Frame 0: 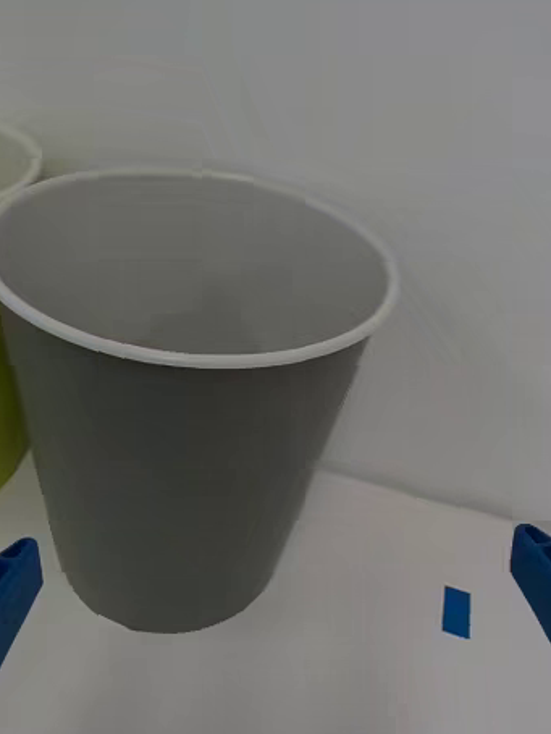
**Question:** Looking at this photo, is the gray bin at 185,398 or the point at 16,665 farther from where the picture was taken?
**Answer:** The farther one is the point at 16,665.

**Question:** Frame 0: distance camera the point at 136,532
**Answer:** 32.7 cm.

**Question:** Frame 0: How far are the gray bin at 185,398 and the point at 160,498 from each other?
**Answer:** Just about 7.6 cm.

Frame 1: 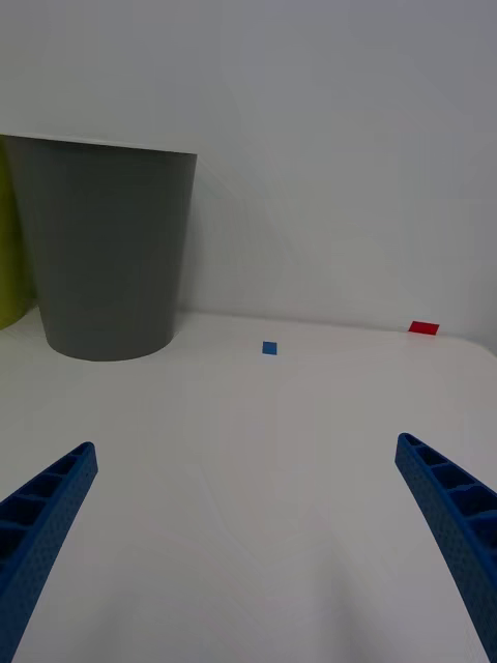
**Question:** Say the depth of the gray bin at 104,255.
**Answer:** 40.6 cm, roughly.

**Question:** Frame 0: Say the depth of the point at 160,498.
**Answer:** Looks like 30.6 cm.

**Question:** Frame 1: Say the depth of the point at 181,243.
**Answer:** It's about 47.7 cm away.

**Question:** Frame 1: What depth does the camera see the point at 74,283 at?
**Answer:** About 41.9 cm from the camera.

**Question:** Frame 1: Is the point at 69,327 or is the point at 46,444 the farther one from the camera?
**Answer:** the point at 69,327

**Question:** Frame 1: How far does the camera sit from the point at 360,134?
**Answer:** The point at 360,134 sits about 52.3 cm away.

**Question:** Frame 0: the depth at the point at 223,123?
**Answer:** It's about 39.2 cm away.

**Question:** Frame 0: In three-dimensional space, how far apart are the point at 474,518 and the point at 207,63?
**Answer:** Roughly 39.0 cm in a straight line.

